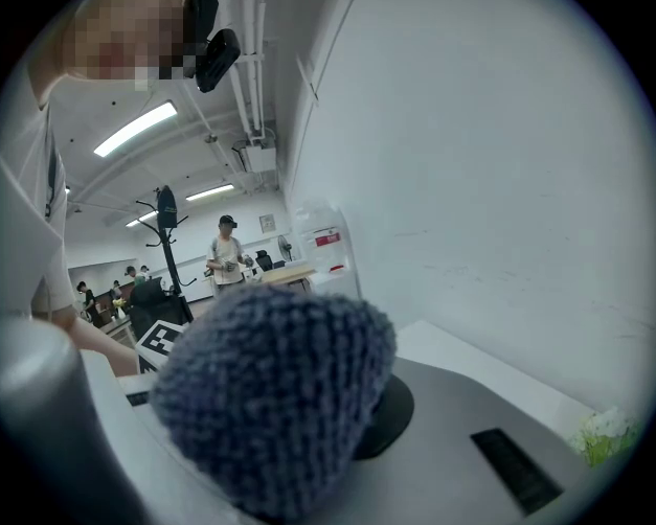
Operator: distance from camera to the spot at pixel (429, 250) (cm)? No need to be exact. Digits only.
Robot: 45
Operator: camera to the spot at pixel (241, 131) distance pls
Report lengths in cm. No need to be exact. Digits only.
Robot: 204
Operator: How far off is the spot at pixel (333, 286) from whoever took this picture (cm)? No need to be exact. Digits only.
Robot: 102
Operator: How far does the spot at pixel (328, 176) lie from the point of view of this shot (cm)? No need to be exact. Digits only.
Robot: 108
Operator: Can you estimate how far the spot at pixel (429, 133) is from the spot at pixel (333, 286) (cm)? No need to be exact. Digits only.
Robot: 90
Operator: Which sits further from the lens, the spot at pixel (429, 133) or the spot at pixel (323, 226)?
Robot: spot at pixel (323, 226)
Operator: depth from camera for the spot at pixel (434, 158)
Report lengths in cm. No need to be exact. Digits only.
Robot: 33
